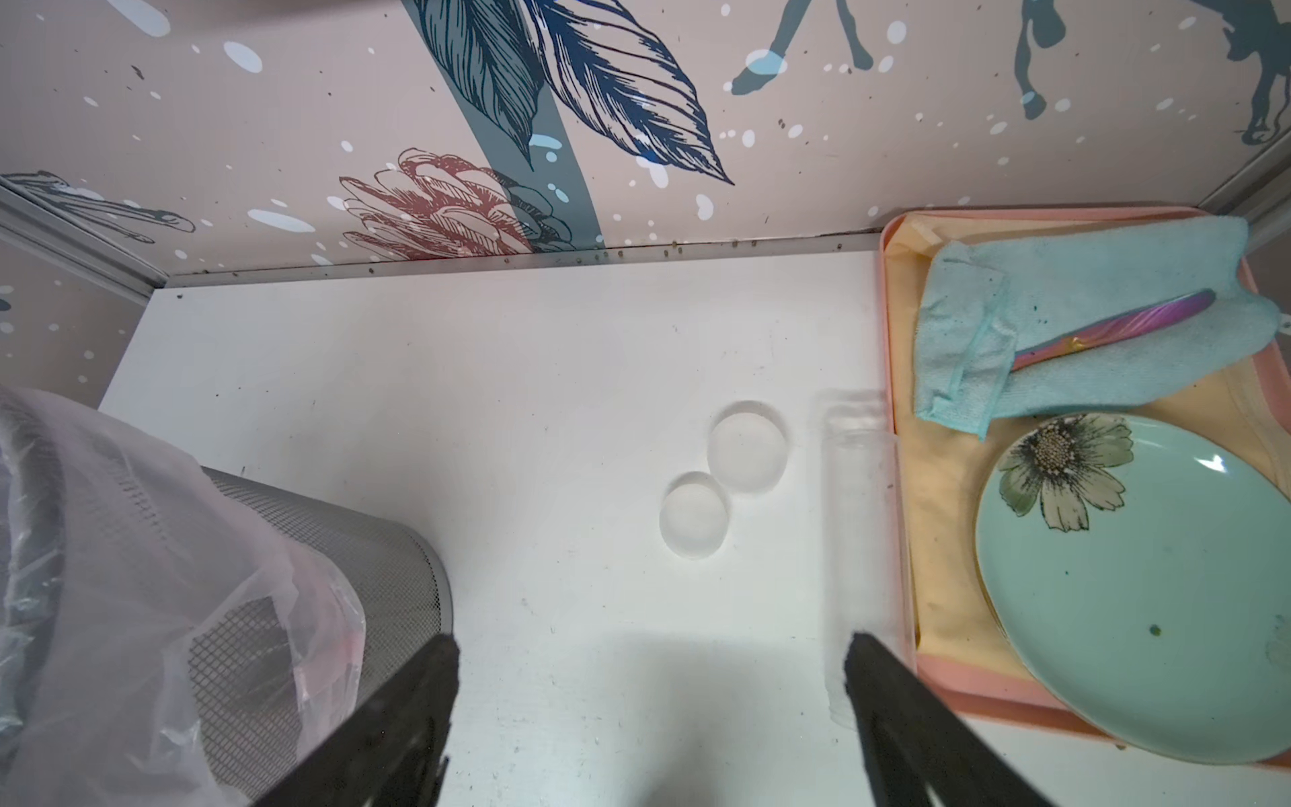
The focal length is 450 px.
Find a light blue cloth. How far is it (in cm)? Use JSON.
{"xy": [1090, 294], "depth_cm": 36.9}
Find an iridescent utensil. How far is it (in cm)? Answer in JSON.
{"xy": [1118, 324], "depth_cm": 36.1}
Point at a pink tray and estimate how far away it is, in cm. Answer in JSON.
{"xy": [891, 294], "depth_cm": 40.6}
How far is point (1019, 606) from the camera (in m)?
0.31
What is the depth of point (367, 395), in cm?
47.3
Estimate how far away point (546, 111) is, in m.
0.39
